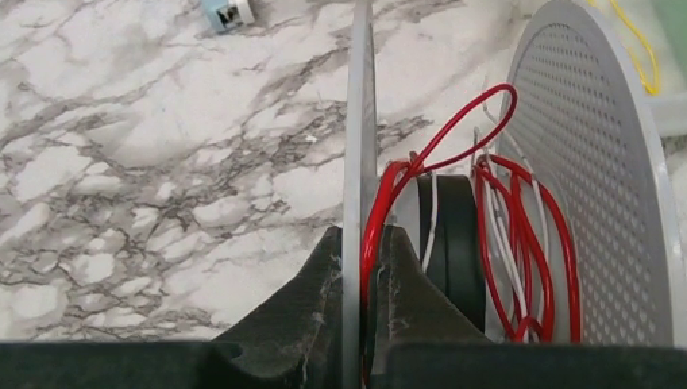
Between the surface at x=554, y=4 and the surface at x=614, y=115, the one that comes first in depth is the surface at x=614, y=115.
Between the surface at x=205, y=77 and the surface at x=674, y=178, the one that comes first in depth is the surface at x=674, y=178.
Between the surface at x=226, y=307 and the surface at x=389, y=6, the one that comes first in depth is the surface at x=226, y=307.
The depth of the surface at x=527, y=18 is 46.1cm.
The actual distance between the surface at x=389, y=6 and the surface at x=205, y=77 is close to 16.4cm.
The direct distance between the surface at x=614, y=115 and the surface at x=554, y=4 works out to 5.4cm.
